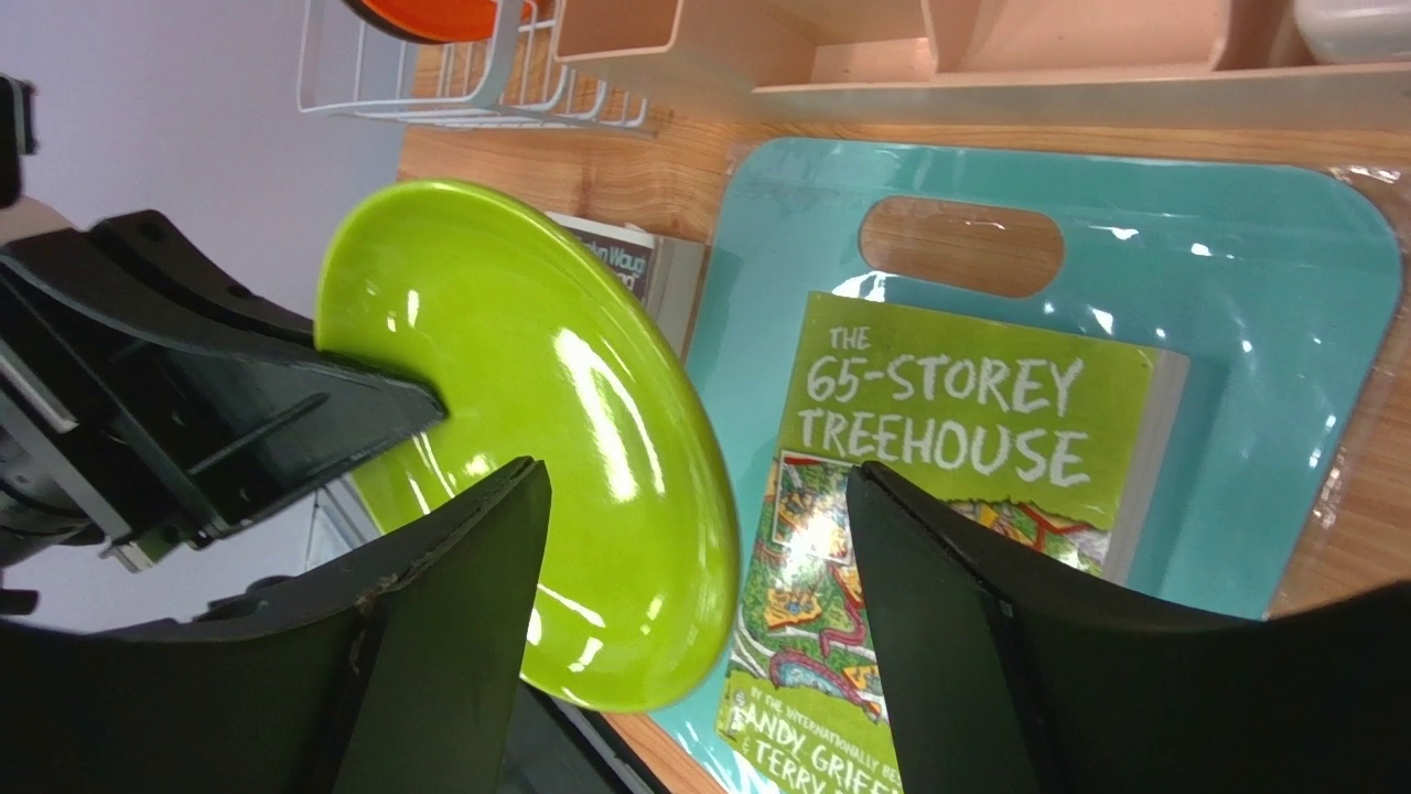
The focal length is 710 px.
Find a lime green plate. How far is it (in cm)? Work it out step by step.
Location: (472, 301)
Edges: (338, 234), (725, 642)
Size in the image = sqrt((725 - 338)**2 + (642 - 234)**2) = 562 px
Real size ~ 14.2 cm
Depth = focal length * real size / size in the image = 710 * 14.2 / 562 = 17.9 cm
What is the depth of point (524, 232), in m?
0.153
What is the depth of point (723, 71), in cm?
28.1
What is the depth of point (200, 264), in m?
0.227
